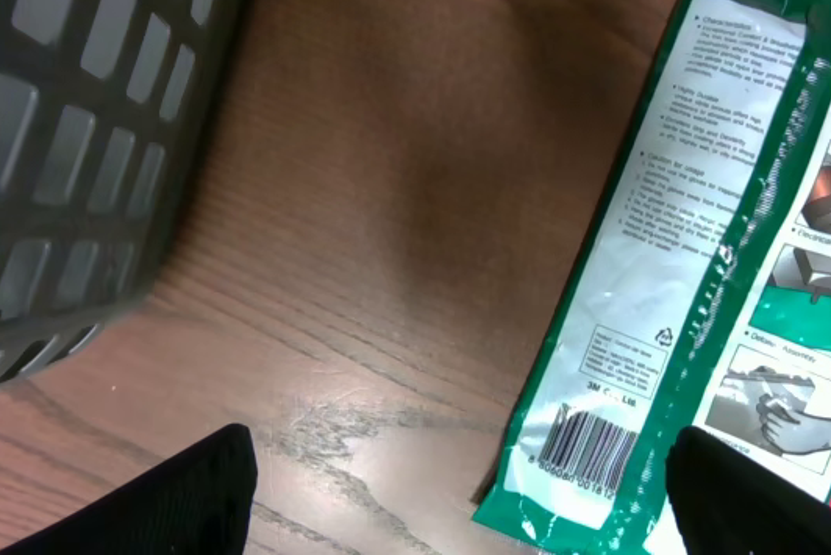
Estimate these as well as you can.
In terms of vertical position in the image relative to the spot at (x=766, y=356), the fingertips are further down.
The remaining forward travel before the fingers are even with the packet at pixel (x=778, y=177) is 141 millimetres.
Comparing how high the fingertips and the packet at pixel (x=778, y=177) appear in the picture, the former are lower.
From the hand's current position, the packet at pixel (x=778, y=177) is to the right.
